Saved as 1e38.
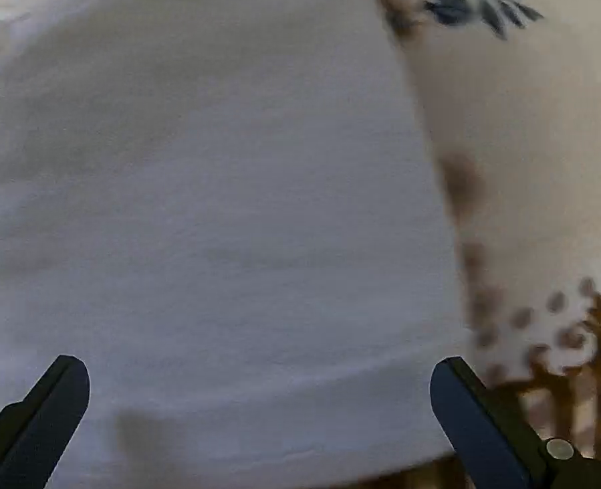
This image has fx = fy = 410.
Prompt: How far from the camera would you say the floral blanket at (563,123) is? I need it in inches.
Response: Close to 6 in.

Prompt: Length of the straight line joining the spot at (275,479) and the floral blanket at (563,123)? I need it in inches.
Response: It's about 8 in.

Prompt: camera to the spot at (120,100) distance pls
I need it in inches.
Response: 5 in, roughly.

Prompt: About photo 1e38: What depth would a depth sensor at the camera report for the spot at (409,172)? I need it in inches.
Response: 5 in or so.

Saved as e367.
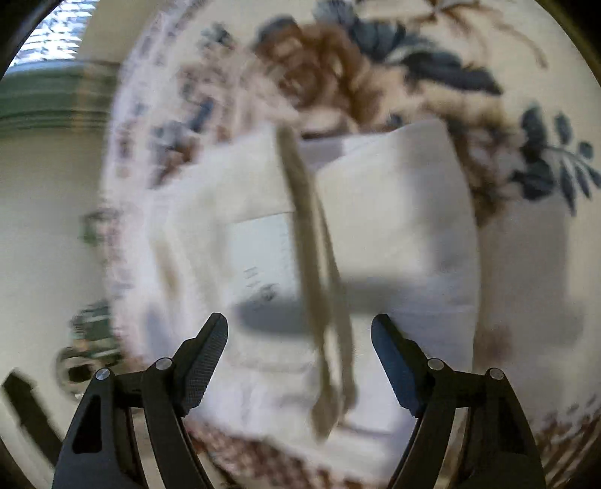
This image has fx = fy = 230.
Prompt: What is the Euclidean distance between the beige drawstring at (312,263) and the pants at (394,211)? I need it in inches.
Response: 2 in or so.

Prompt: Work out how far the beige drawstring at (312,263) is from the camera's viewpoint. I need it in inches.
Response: It's 5 in away.

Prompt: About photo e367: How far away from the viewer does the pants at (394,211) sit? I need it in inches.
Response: 4 in or so.

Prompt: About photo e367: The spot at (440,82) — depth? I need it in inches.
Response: Maybe 3 in.

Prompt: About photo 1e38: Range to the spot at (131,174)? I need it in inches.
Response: Estimated at 5 in.

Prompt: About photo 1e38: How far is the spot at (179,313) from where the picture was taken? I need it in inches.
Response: Estimated at 5 in.

